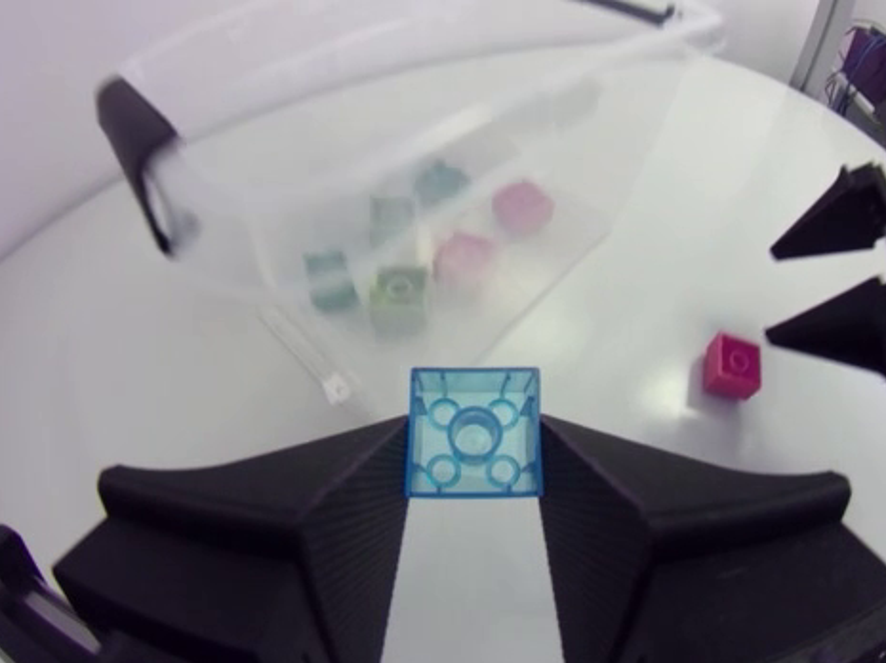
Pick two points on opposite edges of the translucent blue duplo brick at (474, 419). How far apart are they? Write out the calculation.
Actual size: about 3.2 cm
Edge pixels: (474, 368), (474, 498)
Size in pixels = 498 - 368 = 130 px
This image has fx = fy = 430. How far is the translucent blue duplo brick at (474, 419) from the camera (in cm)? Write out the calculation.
Depth = focal length * actual size / size in pixels = 430 * 3.2 / 130 = 10.6 cm
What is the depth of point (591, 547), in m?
0.059
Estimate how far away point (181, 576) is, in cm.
3.3
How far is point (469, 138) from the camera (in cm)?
7.5
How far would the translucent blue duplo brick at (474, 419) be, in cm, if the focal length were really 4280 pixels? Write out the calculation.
Depth = focal length * actual size / size in pixels = 4280 * 3.2 / 130 = 105.4 cm
